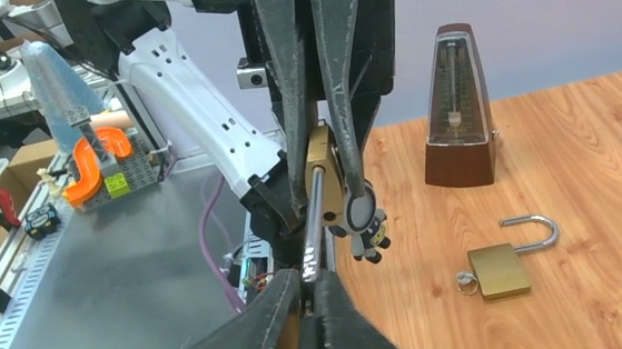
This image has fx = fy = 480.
Work out how far the brown metronome is from the camera's viewpoint. No need to be exact.
The brown metronome sits about 614 mm away.

How wide is the brown metronome from the gripper's point of view? No need to be exact.
Probably around 70 mm.

How much length does the brown metronome have? No need to be exact.
It measures roughly 208 mm.

Distance from the brown metronome near (460,143) to the brass padlock near (499,279)? No need to be exact.
That's roughly 190 mm.

